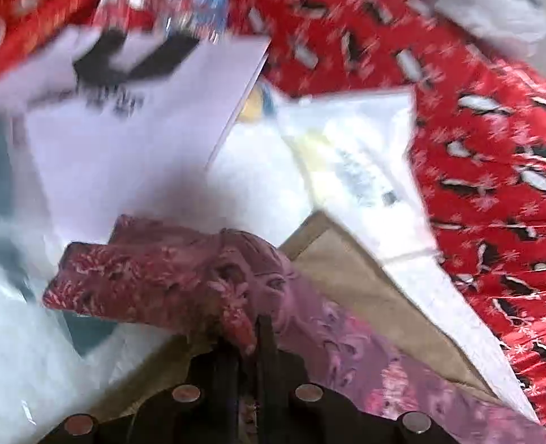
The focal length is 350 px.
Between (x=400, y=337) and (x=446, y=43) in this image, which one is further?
(x=446, y=43)

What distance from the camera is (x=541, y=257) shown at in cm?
28.5

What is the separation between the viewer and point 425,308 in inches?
11.12

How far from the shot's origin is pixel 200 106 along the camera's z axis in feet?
0.970

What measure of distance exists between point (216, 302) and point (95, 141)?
201 millimetres

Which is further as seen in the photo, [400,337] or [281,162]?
[281,162]

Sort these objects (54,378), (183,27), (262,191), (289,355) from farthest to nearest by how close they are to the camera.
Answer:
1. (183,27)
2. (262,191)
3. (54,378)
4. (289,355)

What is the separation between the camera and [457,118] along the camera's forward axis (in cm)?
30.6

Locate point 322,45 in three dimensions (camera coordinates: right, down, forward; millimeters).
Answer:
(60, -204, 363)

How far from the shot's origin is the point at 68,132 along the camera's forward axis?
24.0cm

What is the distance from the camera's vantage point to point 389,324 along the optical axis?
0.804ft

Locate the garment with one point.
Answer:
(159,278)

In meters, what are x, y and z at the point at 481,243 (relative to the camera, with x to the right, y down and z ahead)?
(0.228, 0.022, 0.330)

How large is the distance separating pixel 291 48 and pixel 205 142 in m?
0.192

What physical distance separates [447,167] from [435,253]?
0.094 m

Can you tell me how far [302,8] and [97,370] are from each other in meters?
0.416

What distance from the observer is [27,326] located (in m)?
0.150

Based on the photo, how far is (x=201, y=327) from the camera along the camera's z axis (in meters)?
0.111
